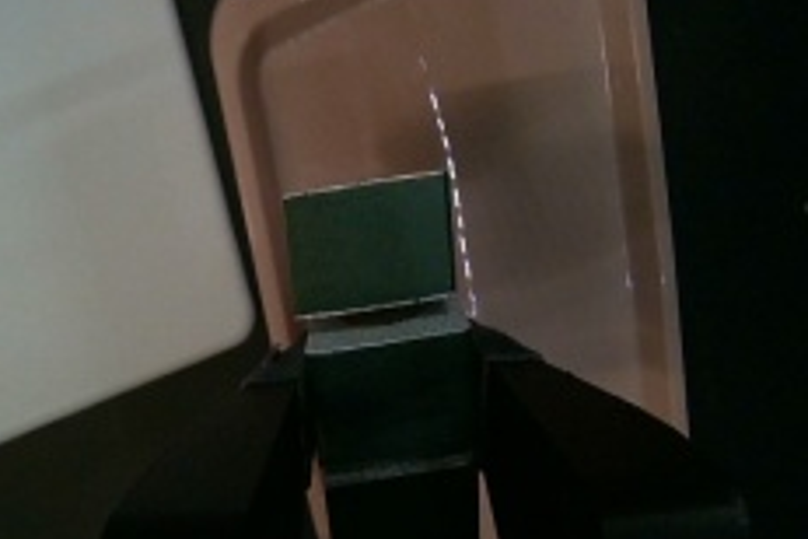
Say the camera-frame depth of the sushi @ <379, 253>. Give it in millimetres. 117 mm.
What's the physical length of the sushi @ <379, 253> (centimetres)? 3 cm.
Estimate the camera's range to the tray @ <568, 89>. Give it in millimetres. 203 mm.
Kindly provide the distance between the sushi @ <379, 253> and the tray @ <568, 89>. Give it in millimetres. 123 mm.
